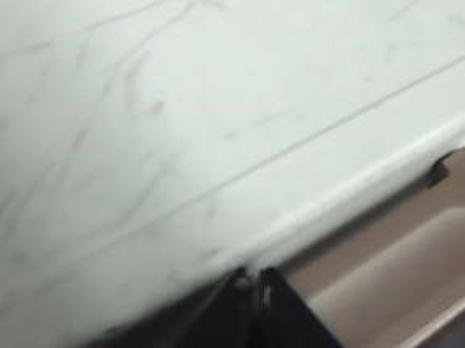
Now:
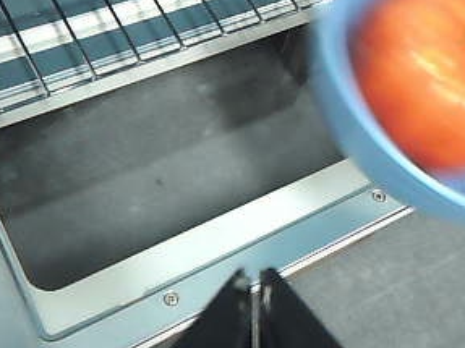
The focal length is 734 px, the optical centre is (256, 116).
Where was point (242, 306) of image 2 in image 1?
on the gripper
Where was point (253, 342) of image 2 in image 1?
on the gripper
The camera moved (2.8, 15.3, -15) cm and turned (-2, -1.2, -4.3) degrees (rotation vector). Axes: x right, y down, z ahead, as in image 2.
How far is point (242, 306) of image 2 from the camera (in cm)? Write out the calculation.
Same point in image 1: it moves with the camera, so can't triangulate
Estimated depth ≈ 11.3 cm
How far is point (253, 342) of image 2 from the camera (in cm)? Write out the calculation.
Same point in image 1: it moves with the camera, so can't triangulate
Estimated depth ≈ 11.1 cm
